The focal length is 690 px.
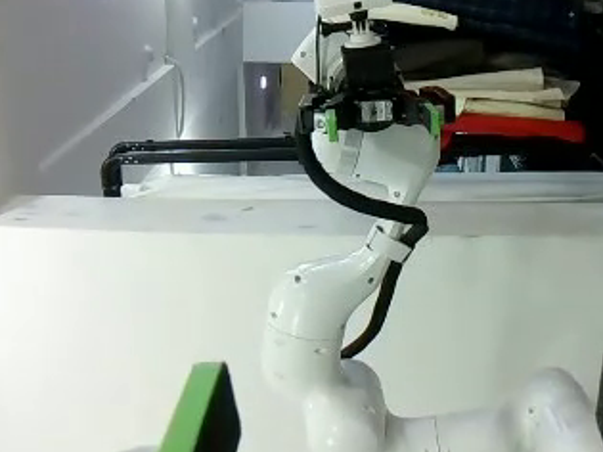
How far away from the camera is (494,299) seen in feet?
6.549

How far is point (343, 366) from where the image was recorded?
37.53 inches

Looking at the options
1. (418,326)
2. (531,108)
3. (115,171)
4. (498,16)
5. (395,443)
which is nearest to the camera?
(395,443)

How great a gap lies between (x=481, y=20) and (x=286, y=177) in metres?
0.908

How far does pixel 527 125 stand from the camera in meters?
1.907

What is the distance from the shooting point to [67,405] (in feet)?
7.456

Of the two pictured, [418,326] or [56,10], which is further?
[56,10]

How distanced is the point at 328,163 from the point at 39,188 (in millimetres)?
1936

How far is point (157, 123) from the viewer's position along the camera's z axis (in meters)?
3.715

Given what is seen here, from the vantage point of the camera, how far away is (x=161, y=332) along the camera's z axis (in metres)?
2.110

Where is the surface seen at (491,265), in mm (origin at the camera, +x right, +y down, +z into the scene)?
(542, 117, 1951)

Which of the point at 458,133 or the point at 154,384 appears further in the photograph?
the point at 154,384

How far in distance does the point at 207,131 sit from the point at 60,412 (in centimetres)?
270.9

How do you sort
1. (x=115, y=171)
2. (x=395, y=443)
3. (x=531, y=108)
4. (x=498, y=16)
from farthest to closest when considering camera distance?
(x=115, y=171), (x=531, y=108), (x=498, y=16), (x=395, y=443)

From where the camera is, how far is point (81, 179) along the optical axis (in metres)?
2.787

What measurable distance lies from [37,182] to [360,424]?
6.246 feet

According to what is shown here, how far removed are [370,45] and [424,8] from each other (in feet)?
3.684

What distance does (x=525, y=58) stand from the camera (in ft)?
6.053

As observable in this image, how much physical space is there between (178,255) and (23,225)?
0.512 meters

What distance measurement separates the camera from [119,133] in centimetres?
319.3

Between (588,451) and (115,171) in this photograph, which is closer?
(588,451)

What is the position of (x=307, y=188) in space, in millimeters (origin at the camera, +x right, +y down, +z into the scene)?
(17, -120, 2261)

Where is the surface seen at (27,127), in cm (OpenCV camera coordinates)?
(-97.9, -32.9, 232.9)
